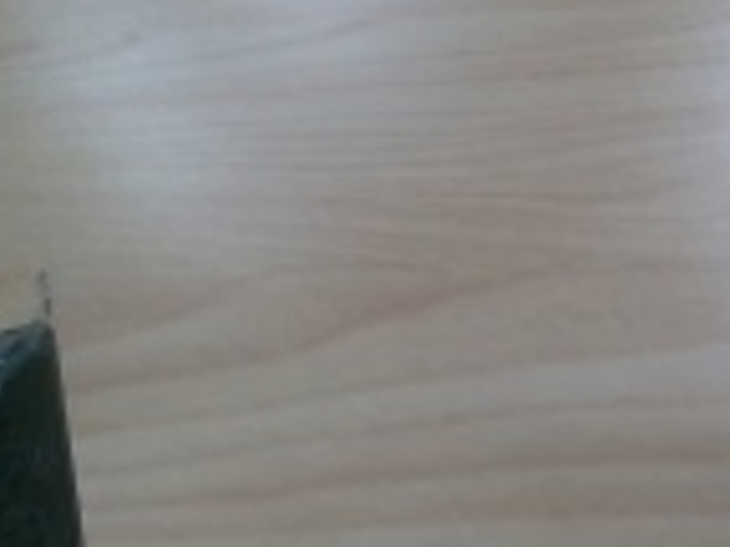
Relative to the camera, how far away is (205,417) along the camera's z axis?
199 mm

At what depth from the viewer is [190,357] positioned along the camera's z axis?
212mm

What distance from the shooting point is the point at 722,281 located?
0.633 feet

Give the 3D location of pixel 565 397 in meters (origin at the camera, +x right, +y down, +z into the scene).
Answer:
(0.034, 0.021, 0.182)

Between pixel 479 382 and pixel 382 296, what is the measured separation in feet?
0.101

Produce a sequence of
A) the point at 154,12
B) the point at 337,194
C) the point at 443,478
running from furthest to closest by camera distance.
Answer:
1. the point at 154,12
2. the point at 337,194
3. the point at 443,478

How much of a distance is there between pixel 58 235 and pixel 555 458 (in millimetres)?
129

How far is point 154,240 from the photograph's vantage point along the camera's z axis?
9.52 inches

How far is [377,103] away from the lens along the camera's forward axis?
0.262 meters

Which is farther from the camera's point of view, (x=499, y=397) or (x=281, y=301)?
(x=281, y=301)

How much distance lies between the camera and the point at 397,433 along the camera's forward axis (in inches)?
7.30

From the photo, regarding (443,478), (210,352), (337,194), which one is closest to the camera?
(443,478)

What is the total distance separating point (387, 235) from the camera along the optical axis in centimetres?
22.5

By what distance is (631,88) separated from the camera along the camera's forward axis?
24.4 centimetres

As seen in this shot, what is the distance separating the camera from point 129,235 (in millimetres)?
245

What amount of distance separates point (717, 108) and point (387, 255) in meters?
0.079

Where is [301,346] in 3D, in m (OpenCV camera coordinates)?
(-0.011, 0.014, 0.206)

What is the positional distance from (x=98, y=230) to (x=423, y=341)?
3.38 inches

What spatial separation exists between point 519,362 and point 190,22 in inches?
6.56

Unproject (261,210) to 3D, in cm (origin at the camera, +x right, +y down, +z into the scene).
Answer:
(-2.1, -1.3, 24.1)

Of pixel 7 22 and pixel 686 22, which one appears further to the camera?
pixel 7 22

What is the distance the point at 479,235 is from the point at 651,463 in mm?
66
